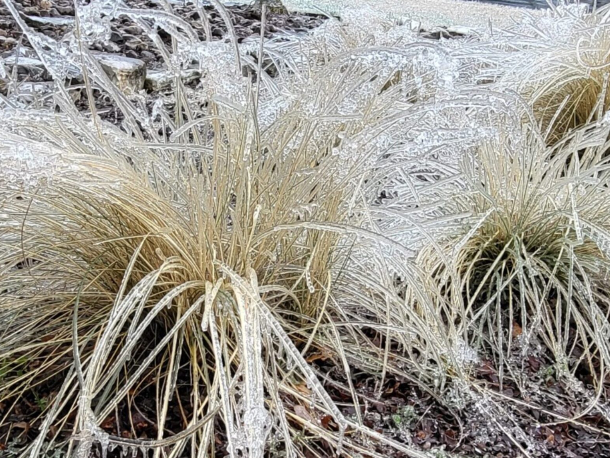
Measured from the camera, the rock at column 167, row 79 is 2.93 m away.
